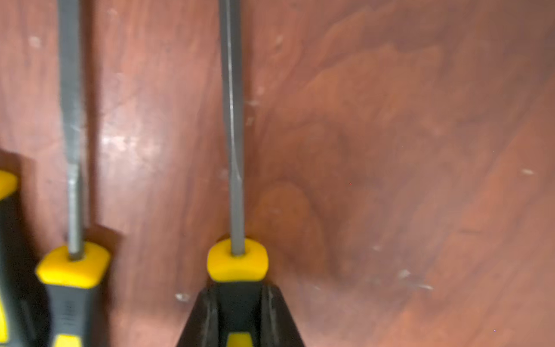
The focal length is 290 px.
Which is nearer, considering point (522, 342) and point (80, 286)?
point (80, 286)

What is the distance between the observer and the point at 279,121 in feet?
0.25

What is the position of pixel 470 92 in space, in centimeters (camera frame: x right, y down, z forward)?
(5.0, -2.0, 8.1)

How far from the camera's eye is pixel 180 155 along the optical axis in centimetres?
7.7

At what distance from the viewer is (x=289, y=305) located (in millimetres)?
102

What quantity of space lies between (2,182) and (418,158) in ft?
0.37

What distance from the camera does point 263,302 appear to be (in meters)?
0.09

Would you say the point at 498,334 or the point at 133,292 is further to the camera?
the point at 498,334

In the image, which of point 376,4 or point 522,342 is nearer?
point 376,4

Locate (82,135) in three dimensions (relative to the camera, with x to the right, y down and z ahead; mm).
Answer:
(-52, -9, 71)

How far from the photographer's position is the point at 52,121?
0.225ft

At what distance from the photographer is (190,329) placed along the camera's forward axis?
0.08m

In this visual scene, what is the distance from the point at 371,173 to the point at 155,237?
2.60 inches

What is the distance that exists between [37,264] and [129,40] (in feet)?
0.23

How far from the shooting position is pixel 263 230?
89mm

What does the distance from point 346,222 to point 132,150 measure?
6.5 centimetres

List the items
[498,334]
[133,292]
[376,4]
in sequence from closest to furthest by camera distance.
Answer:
[376,4] < [133,292] < [498,334]

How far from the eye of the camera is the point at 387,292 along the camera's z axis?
0.10m

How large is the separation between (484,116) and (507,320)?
0.07m

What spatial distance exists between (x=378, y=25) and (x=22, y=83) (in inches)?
3.52

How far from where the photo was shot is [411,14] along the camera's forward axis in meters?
0.07

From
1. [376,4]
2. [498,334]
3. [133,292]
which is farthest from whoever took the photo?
[498,334]

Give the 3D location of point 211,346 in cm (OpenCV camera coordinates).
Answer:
(-1.7, 4.1, 7.7)
